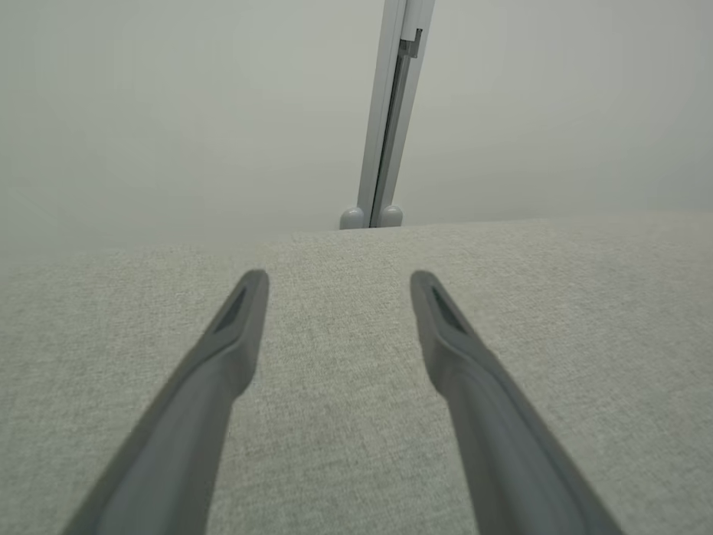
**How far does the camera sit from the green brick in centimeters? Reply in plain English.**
This image doesn't seem to have a green brick in it.

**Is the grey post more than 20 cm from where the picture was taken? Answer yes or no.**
Yes

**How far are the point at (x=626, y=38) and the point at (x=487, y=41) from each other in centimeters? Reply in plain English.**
I'd say 25.6 cm.

